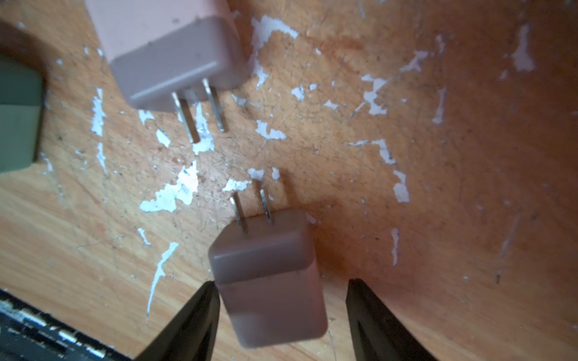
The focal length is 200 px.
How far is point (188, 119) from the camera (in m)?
0.078
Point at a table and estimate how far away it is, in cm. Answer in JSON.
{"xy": [406, 187], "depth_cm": 9.3}
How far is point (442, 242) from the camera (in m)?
0.098
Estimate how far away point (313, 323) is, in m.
0.082
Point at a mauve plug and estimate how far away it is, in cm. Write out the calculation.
Position in the image: (268, 280)
Edges: (214, 278), (315, 256)
Apparent span = √((315 - 214)² + (278 - 256)²) = 103 px
Real span ≈ 4.1 cm
Distance from the camera = focal length × real span / apparent span = 200 × 4.1 / 103 = 8.0 cm
